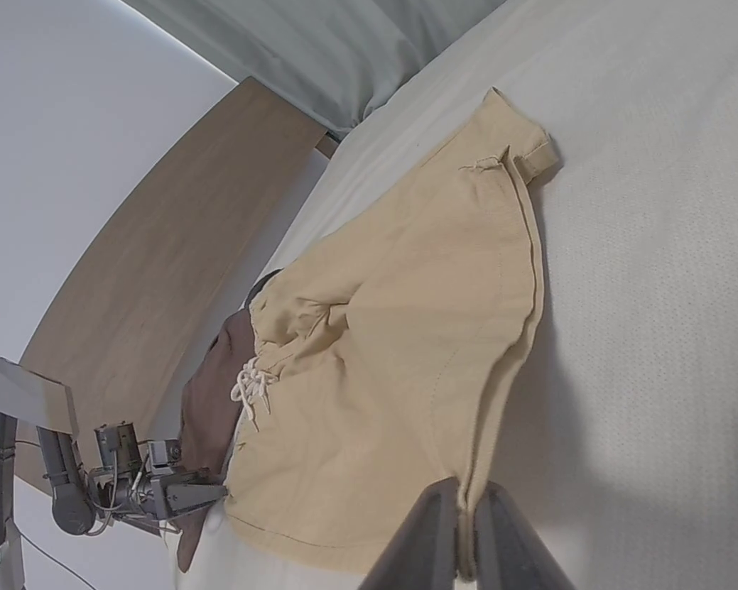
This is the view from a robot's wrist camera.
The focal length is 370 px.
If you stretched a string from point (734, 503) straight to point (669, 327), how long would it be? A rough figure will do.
67 millimetres

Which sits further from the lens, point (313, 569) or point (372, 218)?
point (372, 218)

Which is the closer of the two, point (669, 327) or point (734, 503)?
point (734, 503)

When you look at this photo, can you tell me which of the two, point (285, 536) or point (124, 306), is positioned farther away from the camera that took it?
point (124, 306)

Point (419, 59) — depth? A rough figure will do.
1098 millimetres

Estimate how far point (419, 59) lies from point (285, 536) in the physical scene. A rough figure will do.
1296 millimetres

